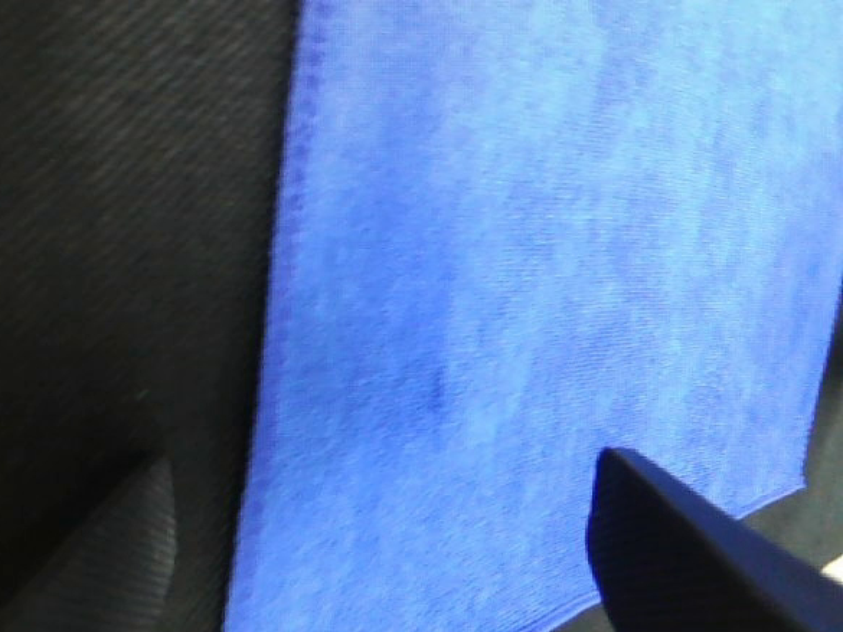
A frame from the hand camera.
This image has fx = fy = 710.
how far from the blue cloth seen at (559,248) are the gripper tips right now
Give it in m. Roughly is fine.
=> About 0.10 m.
